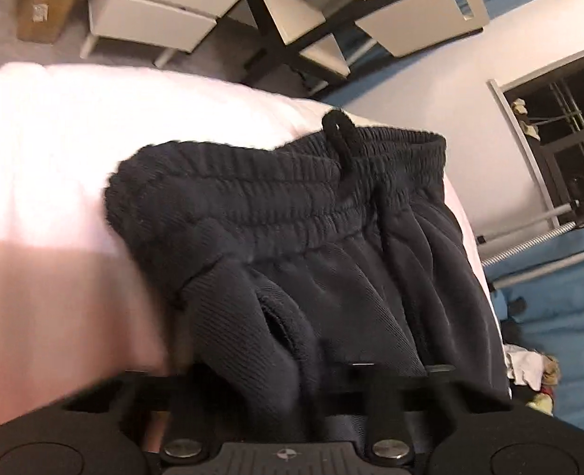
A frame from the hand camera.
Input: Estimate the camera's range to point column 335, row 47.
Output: About 43.1in
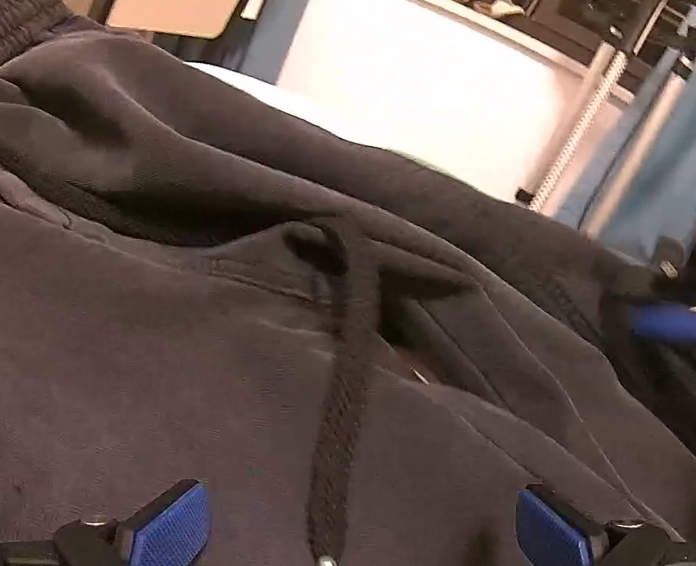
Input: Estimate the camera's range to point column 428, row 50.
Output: About 58.7in
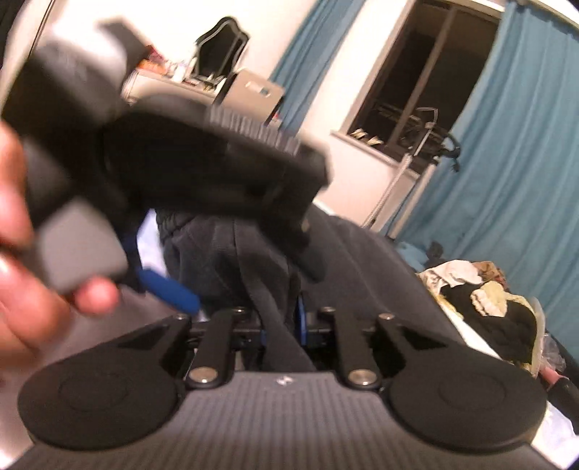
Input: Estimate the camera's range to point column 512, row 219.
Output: About 40.1in
